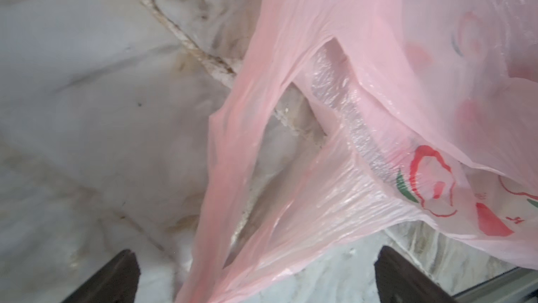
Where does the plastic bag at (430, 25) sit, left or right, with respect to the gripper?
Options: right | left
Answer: right
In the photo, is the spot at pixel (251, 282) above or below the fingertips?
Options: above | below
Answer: below
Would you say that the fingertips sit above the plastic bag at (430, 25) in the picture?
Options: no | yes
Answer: no
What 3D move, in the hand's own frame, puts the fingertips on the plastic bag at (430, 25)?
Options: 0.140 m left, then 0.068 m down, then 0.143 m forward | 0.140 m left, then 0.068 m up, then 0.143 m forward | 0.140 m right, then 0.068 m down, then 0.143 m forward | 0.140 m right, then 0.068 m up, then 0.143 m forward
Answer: 0.140 m right, then 0.068 m up, then 0.143 m forward
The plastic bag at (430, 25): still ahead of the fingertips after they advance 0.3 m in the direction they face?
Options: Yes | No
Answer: No
